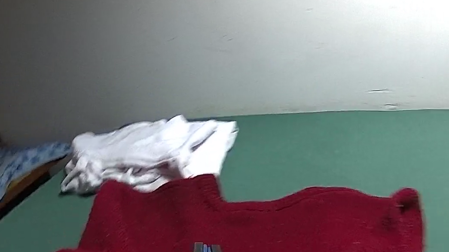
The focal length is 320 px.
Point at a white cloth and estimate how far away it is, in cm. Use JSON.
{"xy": [144, 156], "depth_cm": 42.7}
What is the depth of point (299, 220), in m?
0.302
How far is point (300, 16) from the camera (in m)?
0.491
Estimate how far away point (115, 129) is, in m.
0.740
